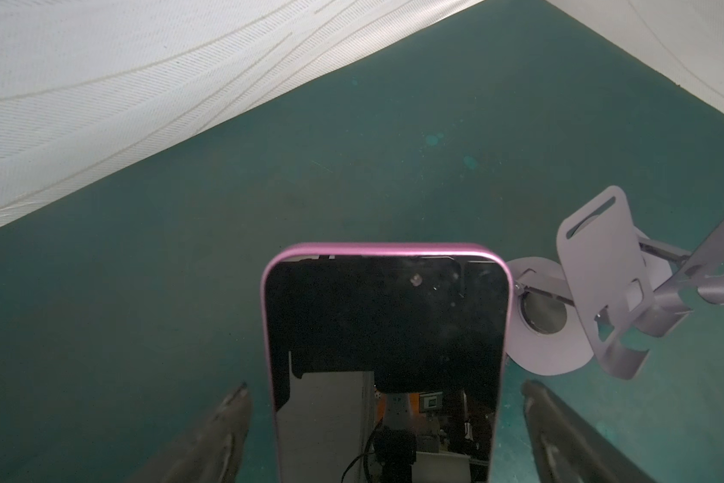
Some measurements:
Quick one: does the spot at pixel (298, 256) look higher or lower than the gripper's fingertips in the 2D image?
Higher.
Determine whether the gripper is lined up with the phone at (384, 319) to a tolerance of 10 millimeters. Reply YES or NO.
NO.
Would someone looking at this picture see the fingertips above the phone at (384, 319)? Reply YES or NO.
NO.
